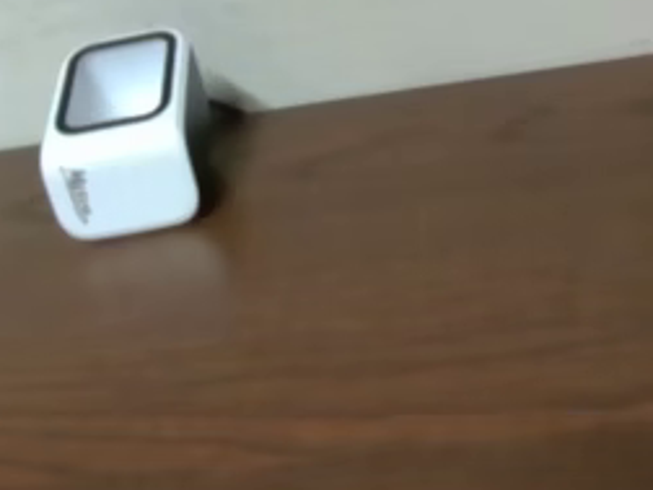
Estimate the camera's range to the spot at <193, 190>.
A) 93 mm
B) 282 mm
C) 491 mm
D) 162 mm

C) 491 mm

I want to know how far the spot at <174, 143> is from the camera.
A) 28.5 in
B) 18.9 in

B) 18.9 in

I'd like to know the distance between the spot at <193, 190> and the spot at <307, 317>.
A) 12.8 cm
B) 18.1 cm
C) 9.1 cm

A) 12.8 cm

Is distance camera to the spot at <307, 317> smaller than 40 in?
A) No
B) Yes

B) Yes

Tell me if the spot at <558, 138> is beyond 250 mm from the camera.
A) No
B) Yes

B) Yes

